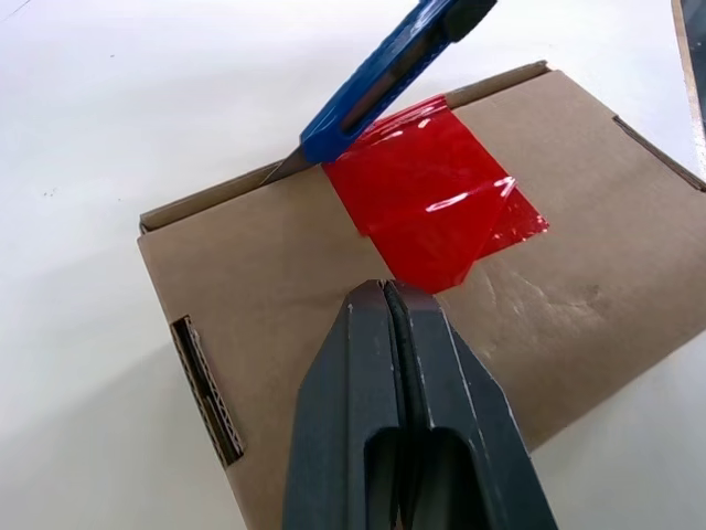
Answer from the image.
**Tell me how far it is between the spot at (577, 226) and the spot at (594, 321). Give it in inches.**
Somewhere around 1 inch.

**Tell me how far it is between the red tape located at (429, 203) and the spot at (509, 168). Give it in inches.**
Somewhere around 1 inch.

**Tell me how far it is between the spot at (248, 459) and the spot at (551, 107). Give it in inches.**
Somewhere around 5 inches.

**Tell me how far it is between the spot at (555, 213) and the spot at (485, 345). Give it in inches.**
Somewhere around 2 inches.

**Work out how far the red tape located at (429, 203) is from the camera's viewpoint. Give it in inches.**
About 5 inches from the camera.

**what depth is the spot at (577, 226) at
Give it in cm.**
Roughly 12 centimeters from the viewpoint.

